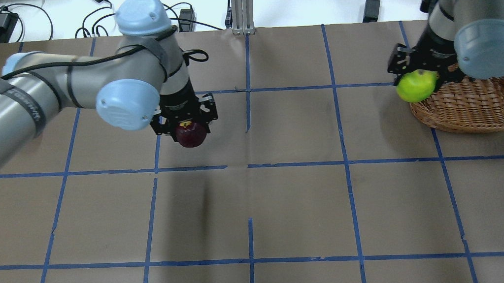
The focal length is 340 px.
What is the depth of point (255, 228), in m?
0.813
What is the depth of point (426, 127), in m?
0.900
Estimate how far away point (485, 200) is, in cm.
81.3
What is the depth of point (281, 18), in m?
1.199
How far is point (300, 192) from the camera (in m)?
0.845
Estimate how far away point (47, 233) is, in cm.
83.9
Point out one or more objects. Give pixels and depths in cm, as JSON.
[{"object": "black power adapter", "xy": [372, 5], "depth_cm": 116.9}, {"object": "aluminium frame post", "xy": [242, 5], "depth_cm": 97.4}]
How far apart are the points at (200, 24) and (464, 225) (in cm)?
100.1
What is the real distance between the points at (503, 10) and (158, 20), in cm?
44.5
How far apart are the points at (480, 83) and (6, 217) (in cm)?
128.9
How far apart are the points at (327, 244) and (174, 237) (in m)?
0.361
